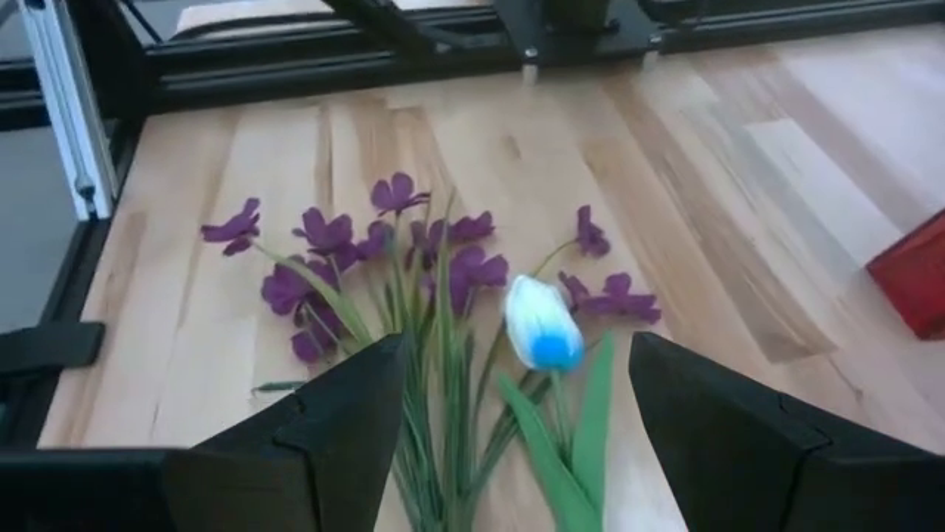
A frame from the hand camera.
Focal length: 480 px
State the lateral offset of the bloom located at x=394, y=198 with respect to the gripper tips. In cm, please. 6 to the left
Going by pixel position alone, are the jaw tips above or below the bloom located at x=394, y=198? Below
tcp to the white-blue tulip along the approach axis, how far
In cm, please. 11
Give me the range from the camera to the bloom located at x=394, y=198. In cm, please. 32
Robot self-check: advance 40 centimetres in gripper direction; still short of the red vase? No
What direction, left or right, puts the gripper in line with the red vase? right
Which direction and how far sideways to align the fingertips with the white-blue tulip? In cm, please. 2 to the right
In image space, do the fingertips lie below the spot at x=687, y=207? Yes
